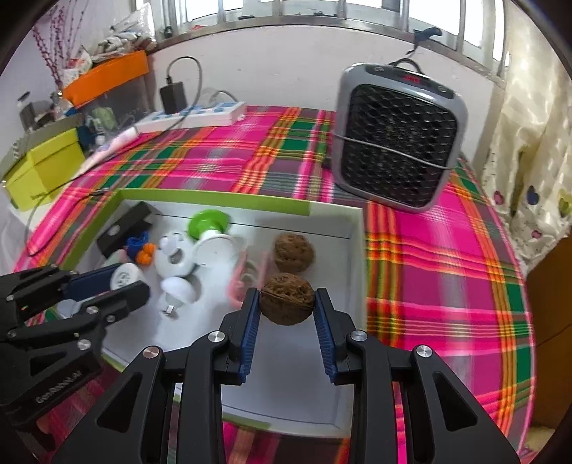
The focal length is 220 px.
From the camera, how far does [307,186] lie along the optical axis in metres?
0.223

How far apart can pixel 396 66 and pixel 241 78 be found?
438 mm

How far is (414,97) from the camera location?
11.7 cm

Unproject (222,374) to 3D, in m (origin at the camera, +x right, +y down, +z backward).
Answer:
(-0.022, 0.048, -0.065)

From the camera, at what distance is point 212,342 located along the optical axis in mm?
74

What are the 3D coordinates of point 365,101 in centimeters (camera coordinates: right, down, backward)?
(6.3, -10.7, -13.8)

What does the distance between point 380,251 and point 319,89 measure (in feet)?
1.395

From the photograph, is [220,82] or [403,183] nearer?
[403,183]

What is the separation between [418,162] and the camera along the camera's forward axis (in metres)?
0.151

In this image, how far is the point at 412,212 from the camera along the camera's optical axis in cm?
19.6

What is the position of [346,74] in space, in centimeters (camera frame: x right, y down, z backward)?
(5.2, -13.7, -13.9)

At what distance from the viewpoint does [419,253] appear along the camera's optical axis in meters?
0.169

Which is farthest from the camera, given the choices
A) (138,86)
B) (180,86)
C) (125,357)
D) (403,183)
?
(138,86)

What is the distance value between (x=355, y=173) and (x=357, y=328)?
136 millimetres

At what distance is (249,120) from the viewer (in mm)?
355

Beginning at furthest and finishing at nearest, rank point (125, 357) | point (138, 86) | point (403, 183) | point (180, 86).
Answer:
point (138, 86) > point (180, 86) > point (403, 183) > point (125, 357)

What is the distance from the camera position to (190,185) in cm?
23.2

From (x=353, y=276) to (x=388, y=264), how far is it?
42 mm

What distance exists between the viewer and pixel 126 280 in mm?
123

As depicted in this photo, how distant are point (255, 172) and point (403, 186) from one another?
0.159m

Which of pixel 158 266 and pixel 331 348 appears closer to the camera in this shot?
pixel 331 348

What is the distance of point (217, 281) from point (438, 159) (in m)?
0.201

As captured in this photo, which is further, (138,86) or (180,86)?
(138,86)
